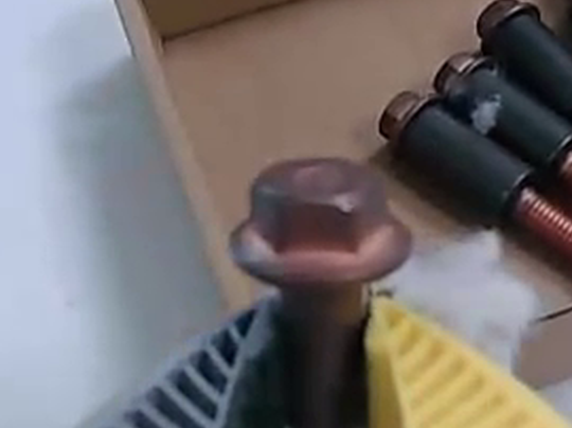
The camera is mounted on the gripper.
distance camera the copper bolt at (x=325, y=426)
approx. 0.122 m
distance camera point (x=416, y=378)
approx. 0.108 m
distance camera point (x=543, y=121)
approx. 0.247 m
distance camera point (x=272, y=128)
approx. 0.288 m
